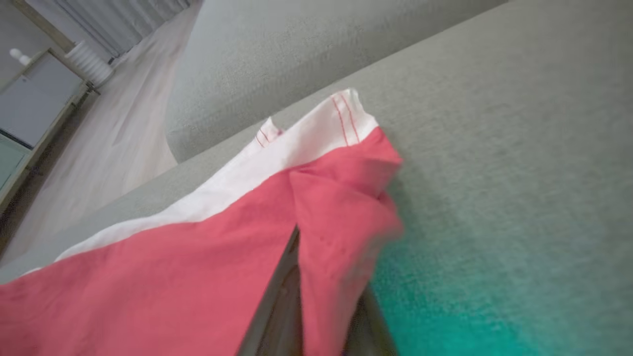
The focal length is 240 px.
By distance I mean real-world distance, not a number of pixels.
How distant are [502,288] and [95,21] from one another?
3.977m

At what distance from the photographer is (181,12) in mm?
2583

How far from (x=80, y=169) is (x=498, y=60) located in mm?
1976

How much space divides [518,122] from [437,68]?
0.065 meters

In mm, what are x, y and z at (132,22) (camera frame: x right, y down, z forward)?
(-2065, -1966, 2606)

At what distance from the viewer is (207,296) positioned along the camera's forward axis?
0.105m

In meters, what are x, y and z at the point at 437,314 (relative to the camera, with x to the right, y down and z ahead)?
(0.040, 0.039, 0.081)

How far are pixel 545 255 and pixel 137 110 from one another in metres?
1.955

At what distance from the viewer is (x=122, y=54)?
2.790 metres

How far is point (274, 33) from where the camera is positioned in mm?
329

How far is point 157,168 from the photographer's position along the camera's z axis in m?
1.017

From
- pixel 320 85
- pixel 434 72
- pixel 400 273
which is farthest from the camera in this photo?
pixel 320 85

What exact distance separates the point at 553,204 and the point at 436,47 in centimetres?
13.4

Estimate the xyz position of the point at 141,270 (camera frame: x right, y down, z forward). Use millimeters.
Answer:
(-89, 37, 122)

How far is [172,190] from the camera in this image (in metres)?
0.198

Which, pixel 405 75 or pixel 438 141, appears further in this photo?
pixel 405 75

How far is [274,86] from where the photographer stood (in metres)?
0.323

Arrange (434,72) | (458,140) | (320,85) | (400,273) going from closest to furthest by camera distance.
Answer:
(400,273), (458,140), (434,72), (320,85)

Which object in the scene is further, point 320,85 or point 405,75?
point 320,85

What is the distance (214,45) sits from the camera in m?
0.386

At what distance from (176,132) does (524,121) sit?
40.8 centimetres

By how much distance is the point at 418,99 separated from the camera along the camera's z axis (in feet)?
0.461
